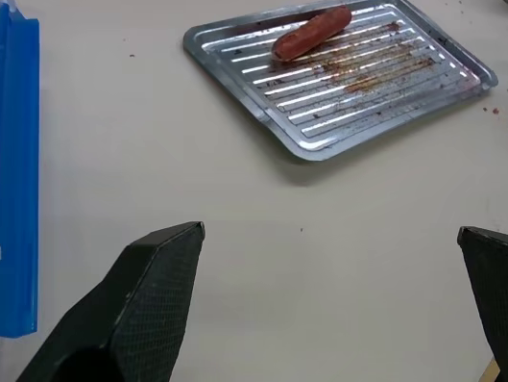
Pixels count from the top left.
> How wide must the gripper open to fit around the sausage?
0.020 m
